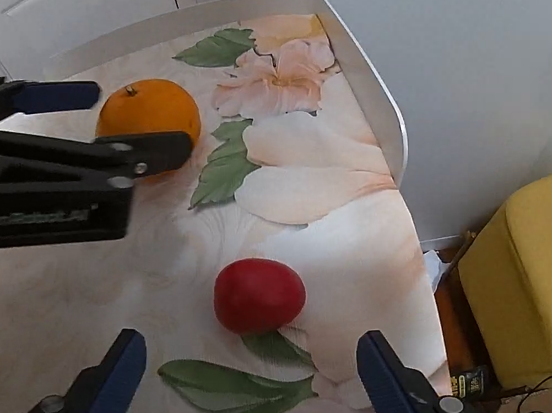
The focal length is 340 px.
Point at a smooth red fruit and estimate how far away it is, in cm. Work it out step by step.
Pixel: (258, 296)
Opposite edges: (214, 298), (305, 292)
Apparent size = sqrt((305 - 214)^2 + (298 - 292)^2) = 91 px
Real size ≈ 3.4 cm
Depth = focal length * real size / apparent size = 340 * 3.4 / 91 = 12.7 cm
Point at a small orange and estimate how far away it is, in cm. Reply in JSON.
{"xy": [148, 105], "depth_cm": 15.4}
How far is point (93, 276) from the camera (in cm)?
16.3
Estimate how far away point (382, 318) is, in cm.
12.7
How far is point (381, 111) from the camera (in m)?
0.15
